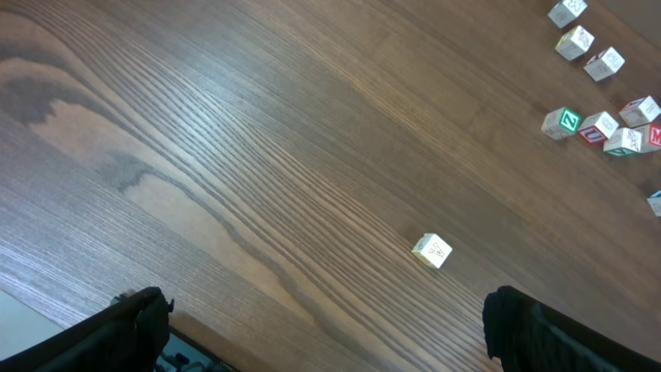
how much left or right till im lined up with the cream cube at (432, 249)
11.9 cm to the right
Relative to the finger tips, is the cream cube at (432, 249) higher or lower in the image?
higher
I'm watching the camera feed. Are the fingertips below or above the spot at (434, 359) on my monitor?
above
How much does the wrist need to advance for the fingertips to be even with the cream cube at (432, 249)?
25.1 cm
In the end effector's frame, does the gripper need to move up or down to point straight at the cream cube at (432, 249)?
down
